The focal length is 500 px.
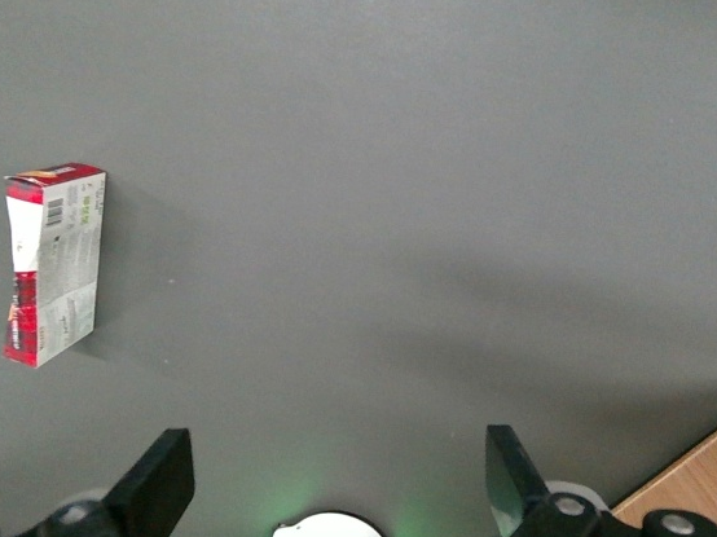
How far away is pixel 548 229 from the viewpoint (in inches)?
20.44

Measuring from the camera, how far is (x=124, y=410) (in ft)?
2.26

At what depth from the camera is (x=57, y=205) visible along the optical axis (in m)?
0.52

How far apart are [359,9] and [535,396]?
1.511ft

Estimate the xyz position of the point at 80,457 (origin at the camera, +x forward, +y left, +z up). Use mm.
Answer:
(727, 399, -272)

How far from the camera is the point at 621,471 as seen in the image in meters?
0.59

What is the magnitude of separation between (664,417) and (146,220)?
640 mm

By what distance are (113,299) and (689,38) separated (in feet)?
2.24

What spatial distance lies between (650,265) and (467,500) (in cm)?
36.6

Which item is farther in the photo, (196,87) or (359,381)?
(359,381)

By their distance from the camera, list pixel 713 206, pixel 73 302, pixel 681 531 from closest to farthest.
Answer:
pixel 681 531 < pixel 713 206 < pixel 73 302

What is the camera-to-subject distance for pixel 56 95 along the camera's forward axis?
563mm

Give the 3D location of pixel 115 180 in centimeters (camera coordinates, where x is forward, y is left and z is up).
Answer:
(58.4, 27.9, 10.1)

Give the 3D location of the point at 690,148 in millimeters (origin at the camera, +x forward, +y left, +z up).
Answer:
(473, -321, 116)

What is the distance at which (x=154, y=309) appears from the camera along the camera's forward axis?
630 mm

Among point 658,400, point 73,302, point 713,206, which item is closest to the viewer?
point 713,206

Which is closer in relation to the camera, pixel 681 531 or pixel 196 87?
pixel 681 531

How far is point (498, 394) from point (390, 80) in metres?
0.37

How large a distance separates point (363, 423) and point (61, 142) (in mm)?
486

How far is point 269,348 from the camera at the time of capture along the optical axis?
0.62m

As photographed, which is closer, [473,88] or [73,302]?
[473,88]

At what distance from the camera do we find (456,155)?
51.2 centimetres

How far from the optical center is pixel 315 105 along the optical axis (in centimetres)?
52.0
